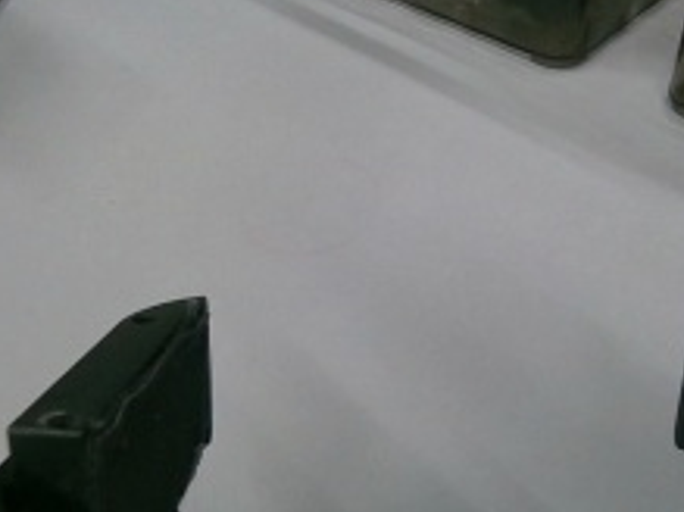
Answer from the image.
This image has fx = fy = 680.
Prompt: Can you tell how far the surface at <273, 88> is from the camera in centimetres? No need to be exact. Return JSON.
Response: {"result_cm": 23}

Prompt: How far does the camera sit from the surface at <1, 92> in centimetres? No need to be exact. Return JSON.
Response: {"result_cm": 26}

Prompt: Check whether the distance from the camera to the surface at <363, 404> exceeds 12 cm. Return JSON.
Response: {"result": true}

